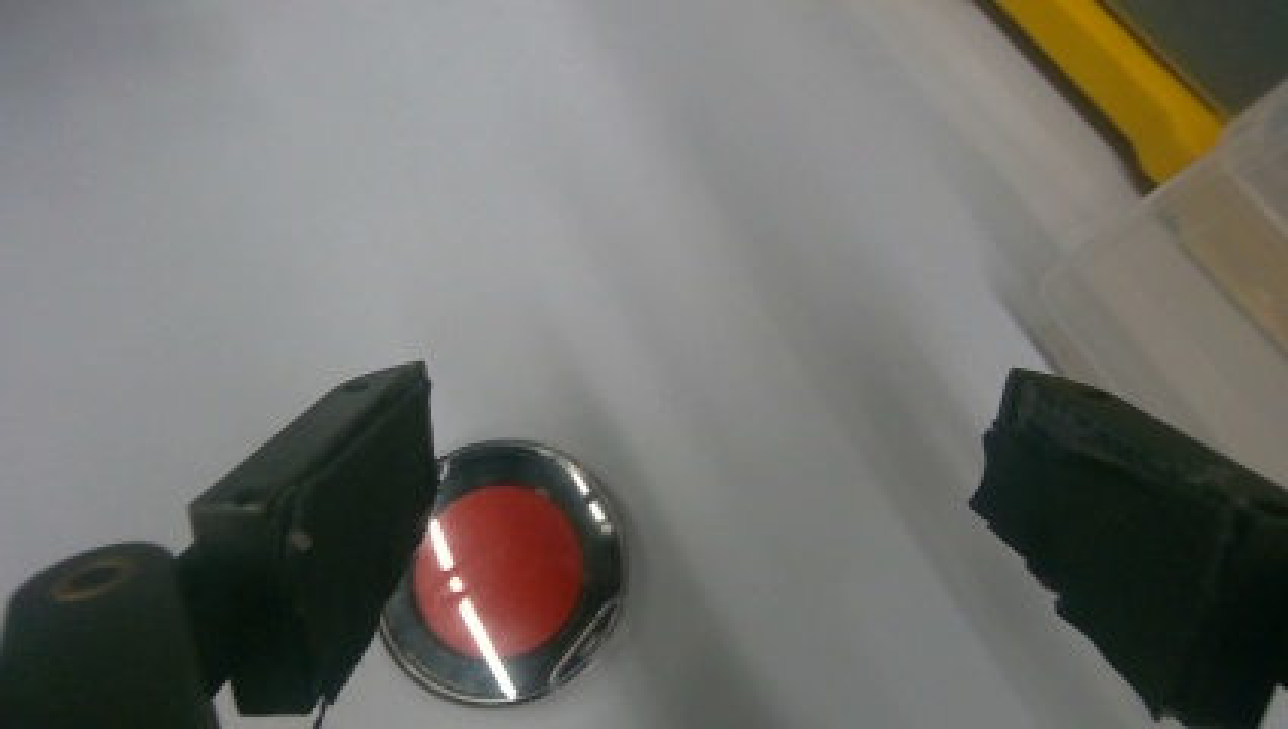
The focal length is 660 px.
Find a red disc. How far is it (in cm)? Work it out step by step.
Position in the image: (499, 557)
Edges: (436, 634), (559, 511)
Span in the image = sqrt((559 - 436)**2 + (634 - 511)**2) = 174 px
Real span ~ 4.0 cm
Depth = focal length * real span / span in the image = 660 * 4.0 / 174 = 15.2 cm
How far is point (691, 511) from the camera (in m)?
0.175
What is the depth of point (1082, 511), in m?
0.076
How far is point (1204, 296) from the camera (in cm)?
20.5
